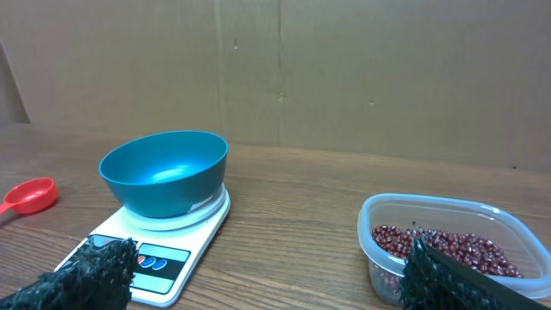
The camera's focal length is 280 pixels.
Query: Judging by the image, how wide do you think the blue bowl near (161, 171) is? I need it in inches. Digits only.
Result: 5.4
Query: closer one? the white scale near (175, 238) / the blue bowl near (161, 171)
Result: white scale
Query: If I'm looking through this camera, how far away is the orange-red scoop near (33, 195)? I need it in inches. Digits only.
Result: 17.7
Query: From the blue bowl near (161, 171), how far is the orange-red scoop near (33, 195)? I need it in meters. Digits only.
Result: 0.212
